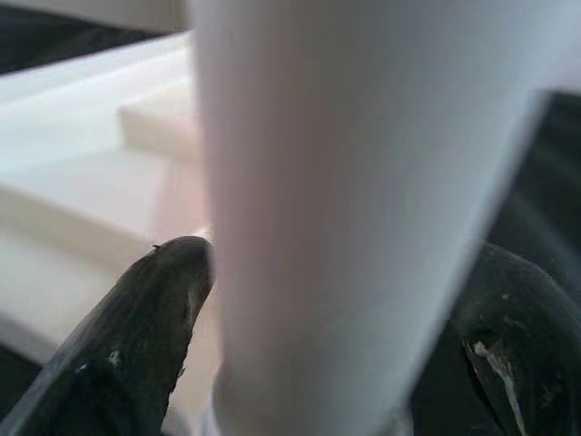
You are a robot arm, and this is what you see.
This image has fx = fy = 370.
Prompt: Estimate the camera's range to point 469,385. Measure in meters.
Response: 0.082 m.

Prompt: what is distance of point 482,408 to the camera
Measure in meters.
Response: 0.086 m.

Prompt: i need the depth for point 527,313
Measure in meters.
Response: 0.062 m.

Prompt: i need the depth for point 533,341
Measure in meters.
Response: 0.061 m.

